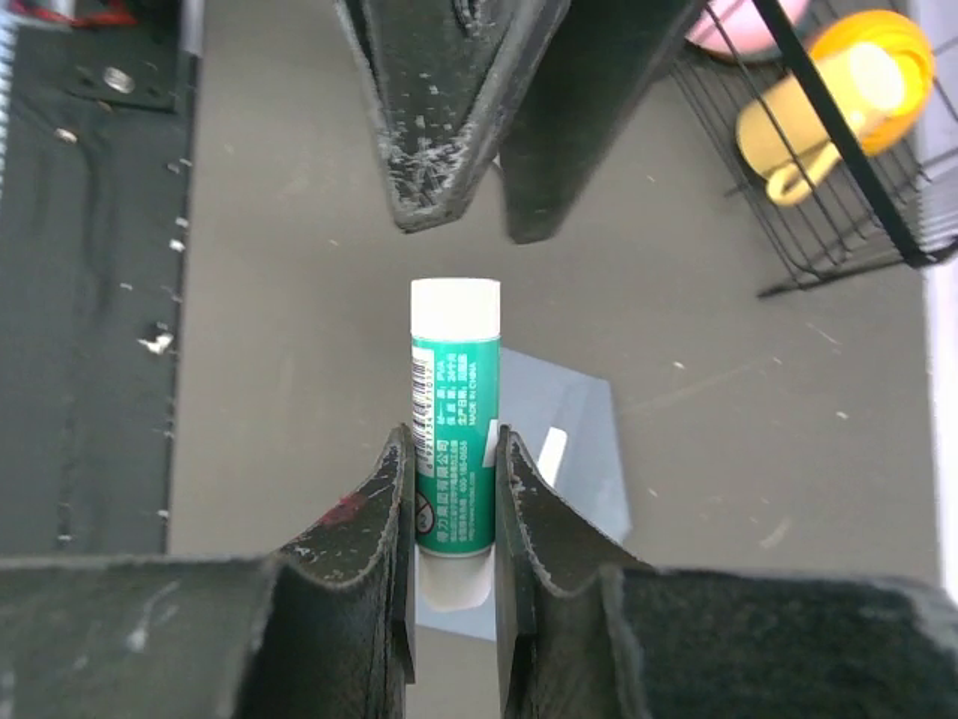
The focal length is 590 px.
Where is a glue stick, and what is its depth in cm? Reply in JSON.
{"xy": [454, 322], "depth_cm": 11.8}
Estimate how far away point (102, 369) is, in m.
0.389
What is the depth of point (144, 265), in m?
0.402
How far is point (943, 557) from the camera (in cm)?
58.4
